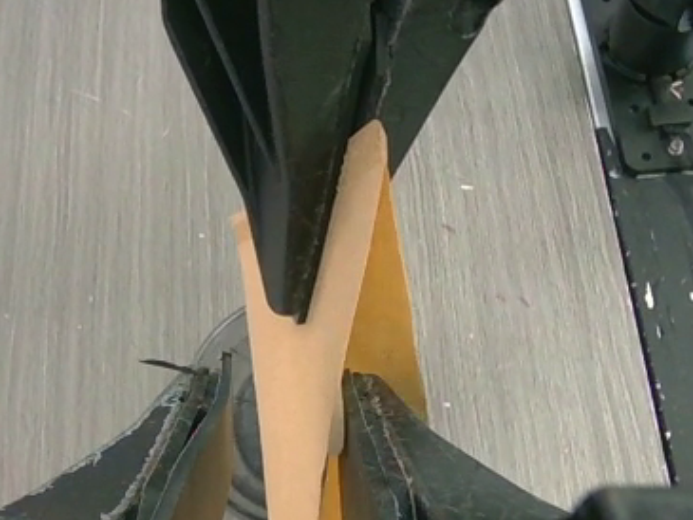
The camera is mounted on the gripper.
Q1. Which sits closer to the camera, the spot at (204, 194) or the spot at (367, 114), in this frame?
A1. The spot at (367, 114)

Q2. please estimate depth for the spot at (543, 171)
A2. 54.6 centimetres

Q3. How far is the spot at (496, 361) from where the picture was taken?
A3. 49.2 centimetres

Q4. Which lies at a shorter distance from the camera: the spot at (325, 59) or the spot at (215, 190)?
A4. The spot at (325, 59)

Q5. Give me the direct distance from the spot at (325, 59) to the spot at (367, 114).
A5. 1.4 centimetres

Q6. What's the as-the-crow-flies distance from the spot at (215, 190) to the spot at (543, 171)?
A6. 23.9 centimetres

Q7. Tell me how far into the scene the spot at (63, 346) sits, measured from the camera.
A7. 51.2 centimetres

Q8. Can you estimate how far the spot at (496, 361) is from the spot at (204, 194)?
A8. 24.2 centimetres

